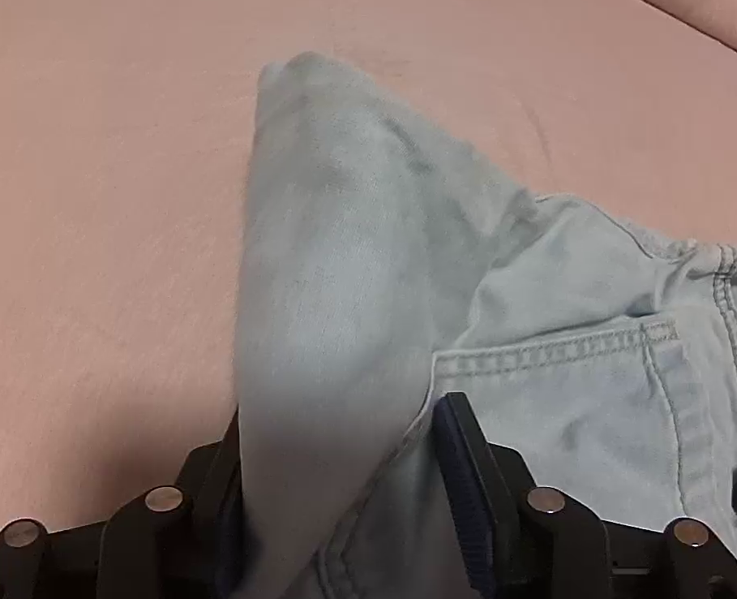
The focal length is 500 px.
Is the gap between the camera and the point at (x=69, y=454) smaller than 20 centimeters? (Y/N)
Answer: Y.
How far is the point at (x=81, y=569) from me, looking through this camera? (in cm) Number only.
Answer: 6.2
Depth to the point at (x=730, y=402), please. (in cm) Number only.
Answer: 13.5
Can you tell how far the point at (x=152, y=10) is from the camera? (in cm) Number only.
Answer: 22.2
How far is the point at (x=157, y=220) from me, looking through this camera? (in cm) Number only.
Answer: 15.2
Distance between the point at (x=69, y=454) and the point at (x=730, y=402) please
(in cm) Number only.
Answer: 20.3
How far is the point at (x=182, y=65) from where the picture was taken? (in cm) Number only.
Answer: 19.7
Camera-to-point at (x=62, y=246) range? (in cm) Number only.
Answer: 13.9
